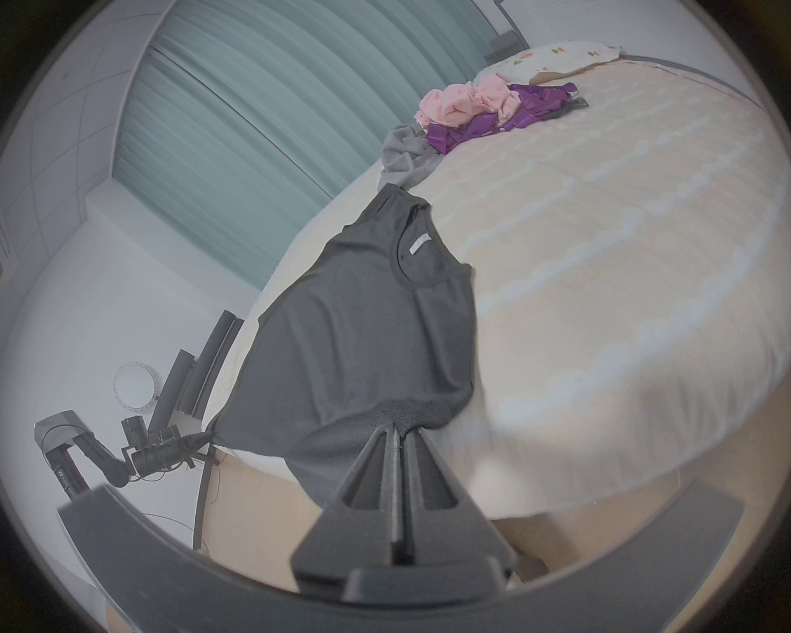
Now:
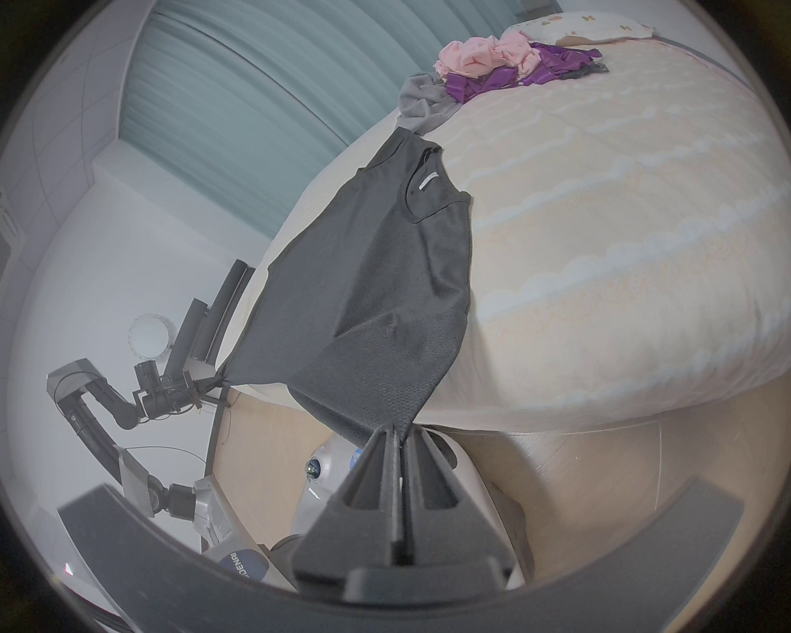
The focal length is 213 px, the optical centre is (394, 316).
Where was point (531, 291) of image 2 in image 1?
[557, 394]
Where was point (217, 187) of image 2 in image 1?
[206, 237]
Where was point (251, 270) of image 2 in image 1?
[239, 321]
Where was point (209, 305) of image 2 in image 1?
[196, 357]
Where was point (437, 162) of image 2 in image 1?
[427, 221]
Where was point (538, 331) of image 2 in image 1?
[567, 441]
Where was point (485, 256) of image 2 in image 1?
[497, 346]
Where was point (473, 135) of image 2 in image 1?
[461, 190]
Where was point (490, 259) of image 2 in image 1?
[504, 352]
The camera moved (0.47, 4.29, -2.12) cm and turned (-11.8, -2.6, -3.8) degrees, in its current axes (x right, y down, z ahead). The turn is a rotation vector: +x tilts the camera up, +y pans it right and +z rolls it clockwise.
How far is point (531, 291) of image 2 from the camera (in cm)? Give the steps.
Match in image 1: (557, 394)
Lens distortion: too large to triangulate
Estimated depth ≈ 11.7 cm
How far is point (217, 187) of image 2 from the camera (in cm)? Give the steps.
Match in image 1: (206, 237)
Lens distortion: too large to triangulate
Estimated depth ≈ 166.4 cm
